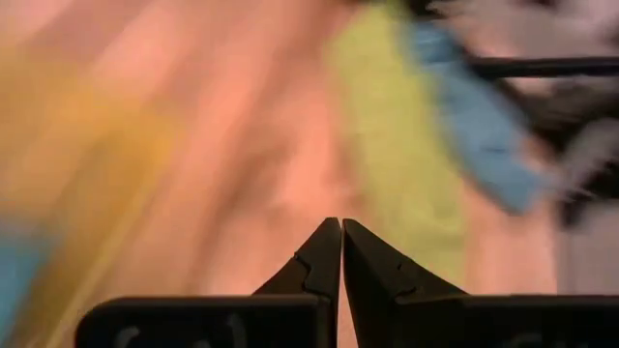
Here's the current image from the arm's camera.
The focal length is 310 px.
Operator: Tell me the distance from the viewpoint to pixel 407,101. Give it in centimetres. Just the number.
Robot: 38.5
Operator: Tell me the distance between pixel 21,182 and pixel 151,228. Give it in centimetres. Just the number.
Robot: 8.1
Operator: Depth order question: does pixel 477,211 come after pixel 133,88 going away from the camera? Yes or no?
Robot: yes
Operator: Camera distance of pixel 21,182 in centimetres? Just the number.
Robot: 19.7
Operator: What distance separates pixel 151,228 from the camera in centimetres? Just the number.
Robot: 22.5
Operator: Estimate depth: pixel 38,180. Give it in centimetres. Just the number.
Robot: 20.1
